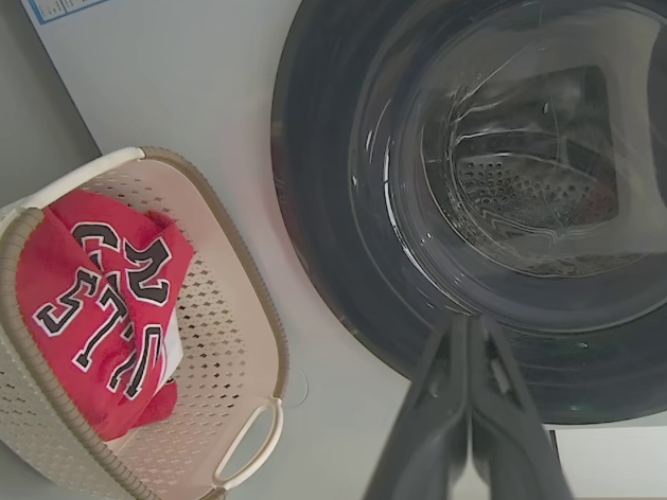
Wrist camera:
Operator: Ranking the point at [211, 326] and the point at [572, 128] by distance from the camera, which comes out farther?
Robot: the point at [211, 326]
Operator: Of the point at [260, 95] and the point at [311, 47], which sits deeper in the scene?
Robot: the point at [260, 95]
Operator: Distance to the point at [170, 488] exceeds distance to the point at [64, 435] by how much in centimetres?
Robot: 10.1 cm
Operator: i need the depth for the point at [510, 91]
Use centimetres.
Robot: 40.2 cm
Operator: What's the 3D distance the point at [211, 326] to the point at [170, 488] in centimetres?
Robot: 15.3 cm
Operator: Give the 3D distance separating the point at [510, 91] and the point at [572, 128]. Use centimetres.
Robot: 6.0 cm
